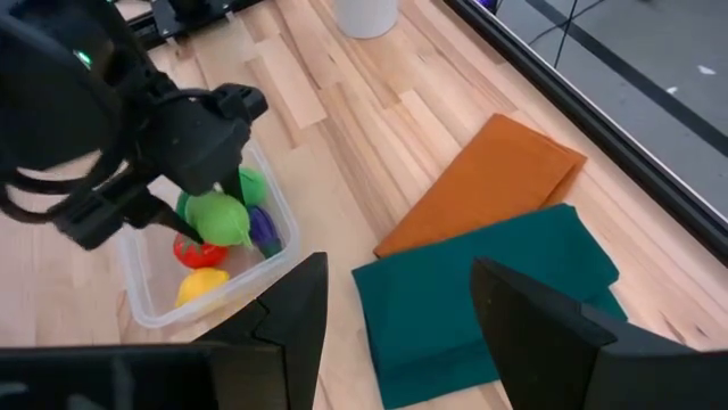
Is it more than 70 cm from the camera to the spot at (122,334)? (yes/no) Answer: no
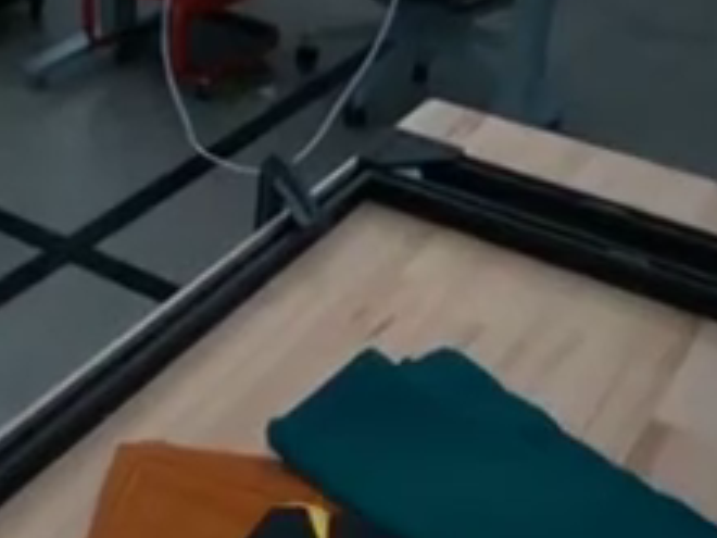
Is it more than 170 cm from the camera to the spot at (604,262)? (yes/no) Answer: no
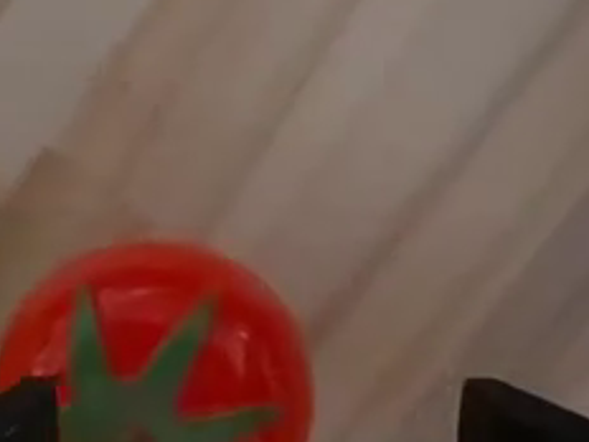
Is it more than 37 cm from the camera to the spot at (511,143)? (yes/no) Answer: no
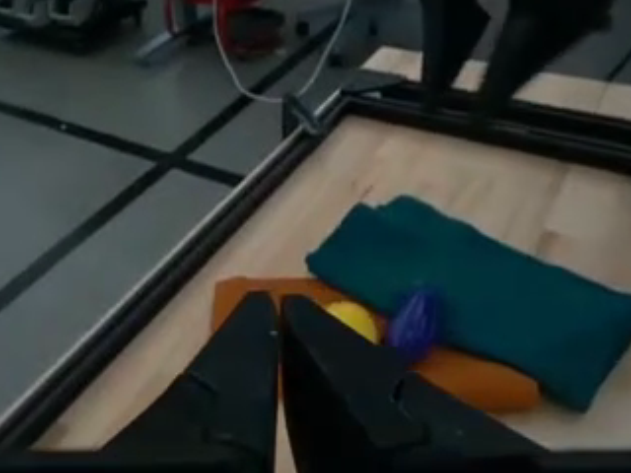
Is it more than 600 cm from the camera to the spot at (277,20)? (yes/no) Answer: no
